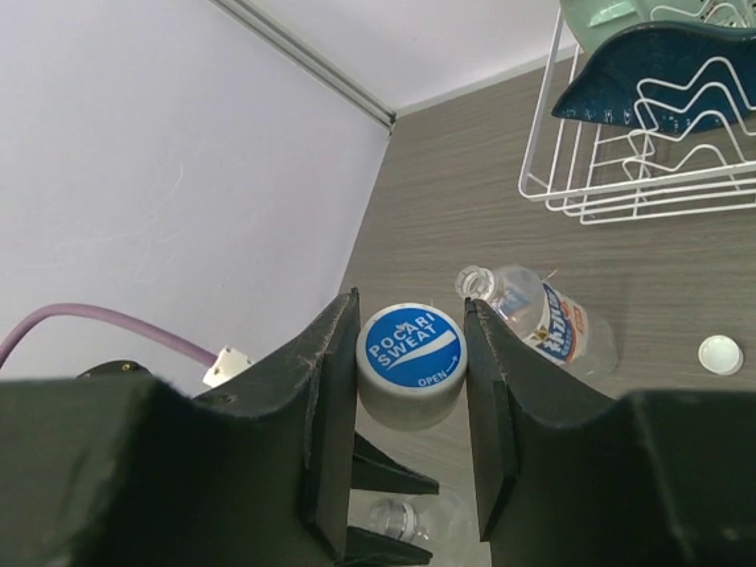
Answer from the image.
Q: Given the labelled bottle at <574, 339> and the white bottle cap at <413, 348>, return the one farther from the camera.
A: The labelled bottle
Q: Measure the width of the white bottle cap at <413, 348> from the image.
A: 2.6 cm
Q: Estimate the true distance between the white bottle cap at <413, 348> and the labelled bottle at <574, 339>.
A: 34.1 cm
